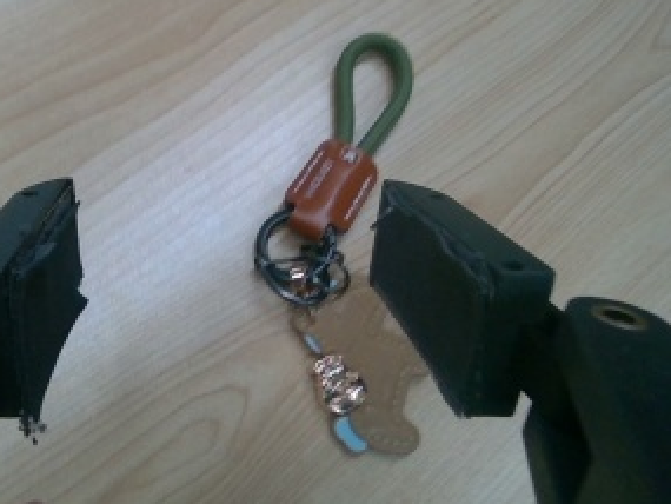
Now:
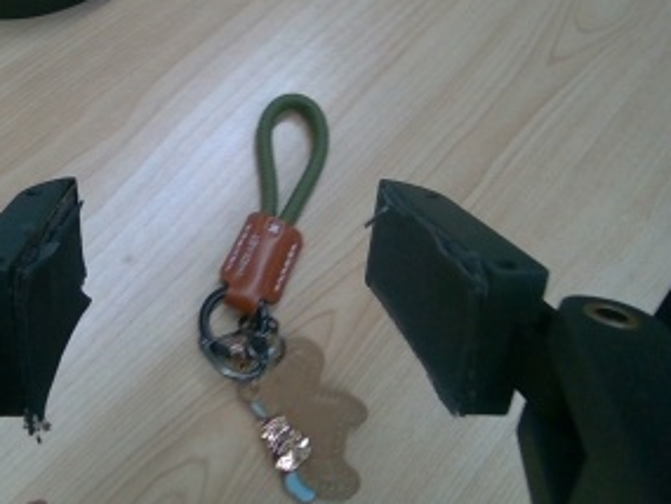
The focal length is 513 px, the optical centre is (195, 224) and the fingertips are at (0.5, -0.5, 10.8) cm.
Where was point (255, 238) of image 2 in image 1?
[328, 162]
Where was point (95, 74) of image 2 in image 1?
out of view
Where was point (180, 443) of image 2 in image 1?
[220, 367]
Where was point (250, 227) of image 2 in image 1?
[323, 154]
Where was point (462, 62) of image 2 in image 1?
[559, 34]
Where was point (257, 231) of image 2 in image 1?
[331, 157]
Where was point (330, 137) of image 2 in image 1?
[414, 84]
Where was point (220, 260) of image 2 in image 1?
[287, 181]
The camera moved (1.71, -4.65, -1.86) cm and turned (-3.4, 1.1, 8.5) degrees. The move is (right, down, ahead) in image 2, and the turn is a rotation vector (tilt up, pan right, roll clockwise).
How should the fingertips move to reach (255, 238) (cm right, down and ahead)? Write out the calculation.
Same point in image 1: (328, 162)
Lens distortion: small
With the camera's turn undone = (328, 162) rotated by (3.4, -1.1, -8.5) degrees = (306, 113)
Parallax in y = 113 - 238 = -125 px
Pixels from centre = 113 - 224 = -111 px
Depth = (focal length * move down - pixels from centre * move ahead) / parallax = (513 * (-4.65) - (-111) * (-1.86)) / (-125) = (-2385.45 - 206.46) / (-125) = -2591.91 / (-125) = 20.7 cm
Right of the camera = (x - centre x) * depth / focal length = (255 - 195) * 20.7 / 513 = 2.4 cm
Down from the camera = (y - centre y) * depth / focal length = (238 - 224) * 20.7 / 513 = 0.6 cm
Offset = (right, down, depth) - fingertips = (2.4, 0.6, 20.7) - (0.5, -0.5, 10.8) = (1.9, 1.1, 9.9) cm
Between the fingers? no
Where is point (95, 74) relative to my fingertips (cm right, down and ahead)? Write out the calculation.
Same point in image 1: out of view, so can't triangulate
Depth by eye: about 24.1 cm
Right of the camera = (x - centre x) * depth / focal length = (95 - 195) * 24.1 / 513 = -4.7 cm
Down from the camera = (y - centre y) * depth / focal length = (74 - 224) * 24.1 / 513 = -7.0 cm
Offset = (right, down, depth) - fingertips = (-4.7, -7.0, 24.1) - (0.5, -0.5, 10.8) = (-5.2, -6.5, 13.3) cm
Between the fingers? no
